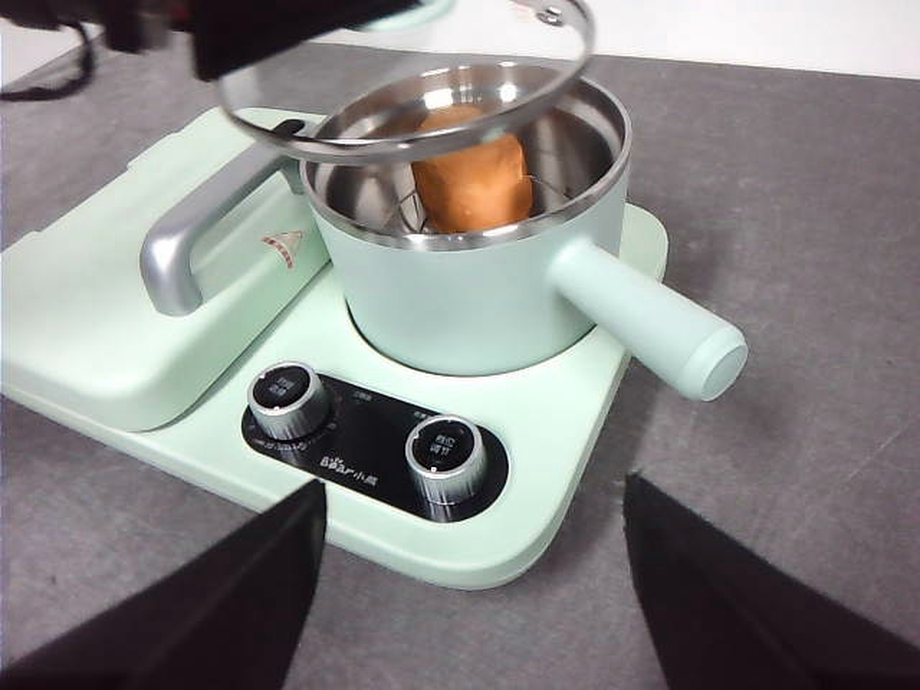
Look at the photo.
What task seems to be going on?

Moving the lid on or off the pot.

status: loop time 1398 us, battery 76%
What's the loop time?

The loop time is 1398 us.

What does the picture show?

A gripper holds a glass lid over a pale green pot with an orange-brown object inside, on a mint green cooker with two knobs.

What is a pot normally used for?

It is used for cooking food.

How far forward is the potato at 473,186, measured from the fingertips along where the gripper points, in cm?

Approx. 20.1 centimetres.

